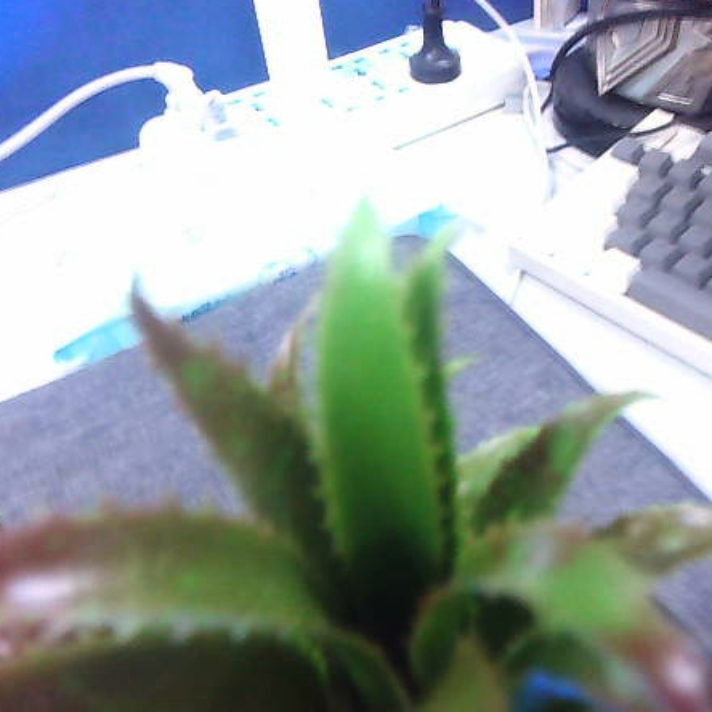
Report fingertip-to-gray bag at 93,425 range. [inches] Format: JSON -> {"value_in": 10.2}
